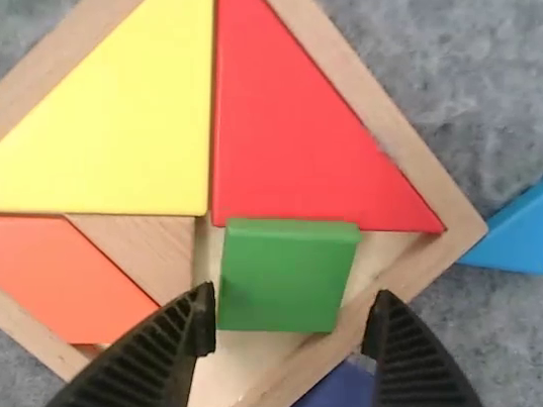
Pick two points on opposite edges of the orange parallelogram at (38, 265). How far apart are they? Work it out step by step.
Real size ≈ 2.6 cm
Opposite edges: (11, 296), (74, 226)
Apparent size = √((74 - 11)² + (296 - 226)²) = 94 px
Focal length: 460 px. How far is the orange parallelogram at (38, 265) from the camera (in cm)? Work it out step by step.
Depth = focal length · real size / apparent size = 460 · 2.6 / 94 = 12.7 cm
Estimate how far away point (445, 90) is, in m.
0.144
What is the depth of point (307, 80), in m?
0.126
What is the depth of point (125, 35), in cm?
11.6
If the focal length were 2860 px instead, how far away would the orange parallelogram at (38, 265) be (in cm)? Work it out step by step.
Depth = focal length · real size / apparent size = 2860 · 2.6 / 94 = 79.1 cm
